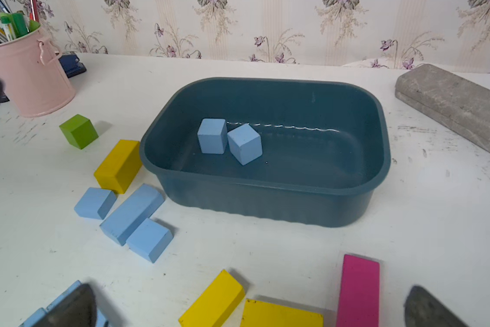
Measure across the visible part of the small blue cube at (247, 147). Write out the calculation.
Actual span ≈ 4.2 cm
Endpoints: (236, 128), (254, 159)
Span in the image = √((254 - 236)² + (159 - 128)²) = 36 px
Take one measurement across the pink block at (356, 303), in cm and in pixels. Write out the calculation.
Actual span ≈ 3.0 cm
Endpoints: (339, 302), (379, 305)
Span in the image = √((379 - 339)² + (305 - 302)²) = 40 px
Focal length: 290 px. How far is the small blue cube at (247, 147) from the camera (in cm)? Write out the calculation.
Distance from the camera = focal length · actual span / span in the image = 290 · 4.2 / 36 = 33.8 cm
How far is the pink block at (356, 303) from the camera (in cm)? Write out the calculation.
Distance from the camera = focal length · actual span / span in the image = 290 · 3.0 / 40 = 21.8 cm
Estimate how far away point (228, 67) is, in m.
0.563
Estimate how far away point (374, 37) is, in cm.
52.9
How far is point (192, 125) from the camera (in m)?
0.403
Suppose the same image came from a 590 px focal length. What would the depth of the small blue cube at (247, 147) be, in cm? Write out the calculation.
Distance from the camera = focal length · actual span / span in the image = 590 · 4.2 / 36 = 68.8 cm
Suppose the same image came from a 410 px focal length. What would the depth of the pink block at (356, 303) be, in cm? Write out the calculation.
Distance from the camera = focal length · actual span / span in the image = 410 · 3.0 / 40 = 30.8 cm
